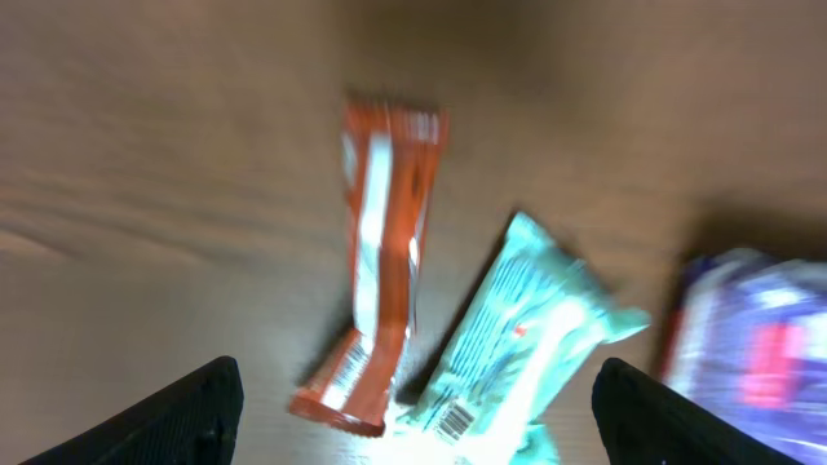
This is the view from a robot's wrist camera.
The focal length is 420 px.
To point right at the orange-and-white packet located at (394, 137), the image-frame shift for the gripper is up.
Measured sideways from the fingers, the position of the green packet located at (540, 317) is 6 cm to the right.
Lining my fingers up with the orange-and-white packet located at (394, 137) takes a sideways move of 1 cm to the left.
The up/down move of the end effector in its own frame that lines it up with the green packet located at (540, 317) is 5 cm down.
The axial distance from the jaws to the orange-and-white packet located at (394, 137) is 12 cm.
